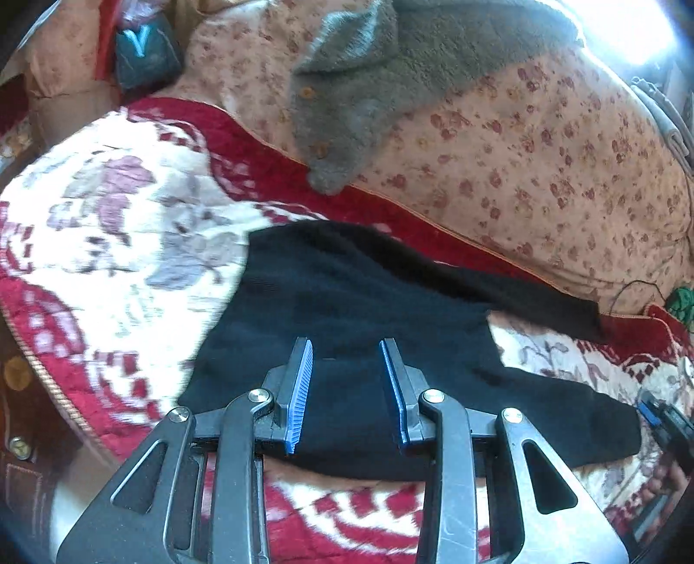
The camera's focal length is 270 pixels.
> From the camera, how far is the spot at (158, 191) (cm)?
29.1
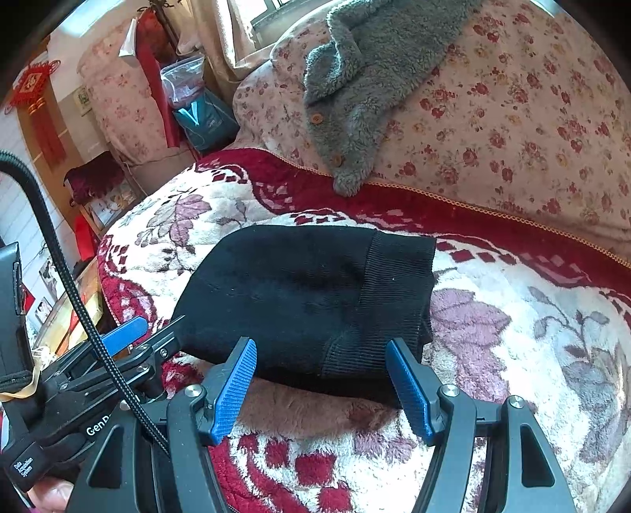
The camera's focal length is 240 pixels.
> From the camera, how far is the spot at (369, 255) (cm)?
18.3
